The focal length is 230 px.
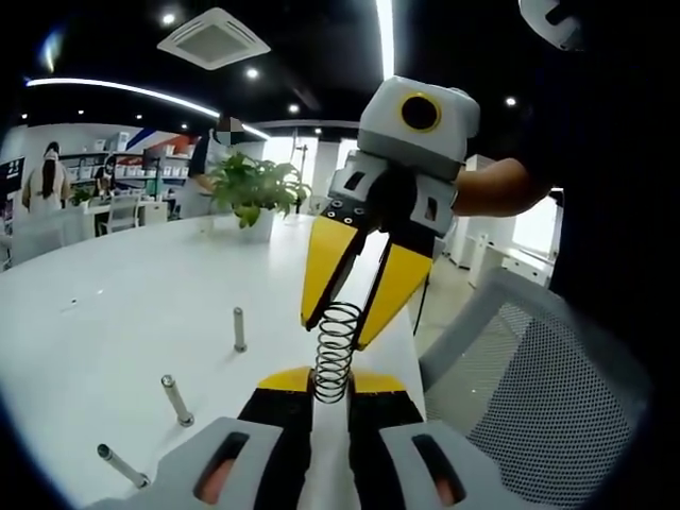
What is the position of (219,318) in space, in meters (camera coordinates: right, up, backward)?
(-0.176, -0.082, -0.303)

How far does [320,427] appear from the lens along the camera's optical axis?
16.4 cm

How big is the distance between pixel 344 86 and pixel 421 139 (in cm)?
407.4

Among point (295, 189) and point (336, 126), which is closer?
point (295, 189)

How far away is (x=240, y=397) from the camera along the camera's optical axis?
0.179 m

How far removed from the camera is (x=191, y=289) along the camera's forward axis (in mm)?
366

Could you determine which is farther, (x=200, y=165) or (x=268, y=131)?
(x=268, y=131)

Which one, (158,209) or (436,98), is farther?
(158,209)

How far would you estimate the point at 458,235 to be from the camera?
440.3 cm

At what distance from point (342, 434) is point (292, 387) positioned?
0.420 ft

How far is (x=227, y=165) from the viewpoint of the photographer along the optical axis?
70.6 centimetres

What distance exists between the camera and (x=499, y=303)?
0.217 m

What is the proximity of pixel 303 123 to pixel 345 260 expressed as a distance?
18.100 ft

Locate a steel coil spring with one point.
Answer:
(335, 354)

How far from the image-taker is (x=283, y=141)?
4991 mm

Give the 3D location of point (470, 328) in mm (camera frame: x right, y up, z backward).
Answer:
(172, -83, -242)

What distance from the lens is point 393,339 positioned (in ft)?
1.055

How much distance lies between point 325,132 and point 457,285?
4.466 m
